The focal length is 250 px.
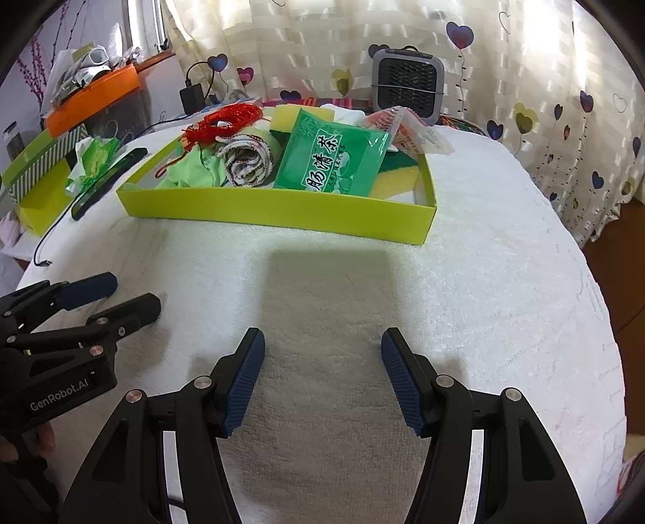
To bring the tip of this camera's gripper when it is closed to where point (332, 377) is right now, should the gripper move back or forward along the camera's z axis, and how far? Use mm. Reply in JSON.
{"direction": "back", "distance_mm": 19}

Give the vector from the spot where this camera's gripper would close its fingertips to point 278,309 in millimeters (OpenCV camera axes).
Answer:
(-24, -15, 5)

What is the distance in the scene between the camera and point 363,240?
162 mm

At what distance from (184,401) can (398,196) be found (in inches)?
7.66

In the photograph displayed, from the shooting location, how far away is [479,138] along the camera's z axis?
30.4cm

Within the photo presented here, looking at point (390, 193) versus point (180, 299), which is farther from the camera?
point (390, 193)

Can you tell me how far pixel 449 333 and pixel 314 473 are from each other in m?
0.099

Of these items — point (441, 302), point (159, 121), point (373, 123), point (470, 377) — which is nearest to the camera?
point (470, 377)

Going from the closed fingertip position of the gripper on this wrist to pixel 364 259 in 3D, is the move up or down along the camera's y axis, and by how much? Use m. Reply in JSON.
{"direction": "up", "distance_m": 0.043}

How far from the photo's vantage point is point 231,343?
0.401ft

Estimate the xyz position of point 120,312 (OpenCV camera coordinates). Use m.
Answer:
(-0.108, 0.022, 0.100)

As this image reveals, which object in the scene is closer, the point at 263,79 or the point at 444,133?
the point at 444,133

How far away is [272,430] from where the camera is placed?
0.308 feet

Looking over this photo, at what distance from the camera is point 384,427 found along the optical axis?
9.3 centimetres

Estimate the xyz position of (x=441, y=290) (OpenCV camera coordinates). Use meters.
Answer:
(0.073, 0.012, 0.137)

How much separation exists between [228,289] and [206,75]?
0.539m

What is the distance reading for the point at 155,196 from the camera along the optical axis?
165mm

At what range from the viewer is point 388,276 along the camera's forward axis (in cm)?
14.5

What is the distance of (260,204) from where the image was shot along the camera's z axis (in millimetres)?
156

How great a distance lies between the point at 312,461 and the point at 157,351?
0.104m

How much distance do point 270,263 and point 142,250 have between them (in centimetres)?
12.0

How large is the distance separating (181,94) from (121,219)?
0.372 meters

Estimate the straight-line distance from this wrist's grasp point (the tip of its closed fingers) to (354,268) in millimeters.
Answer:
47

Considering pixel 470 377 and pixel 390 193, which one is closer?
pixel 470 377

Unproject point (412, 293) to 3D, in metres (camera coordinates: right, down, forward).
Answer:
(0.053, 0.013, 0.137)

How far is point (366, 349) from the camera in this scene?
118 mm

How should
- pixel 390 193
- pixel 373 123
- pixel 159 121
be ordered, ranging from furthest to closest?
pixel 159 121, pixel 390 193, pixel 373 123
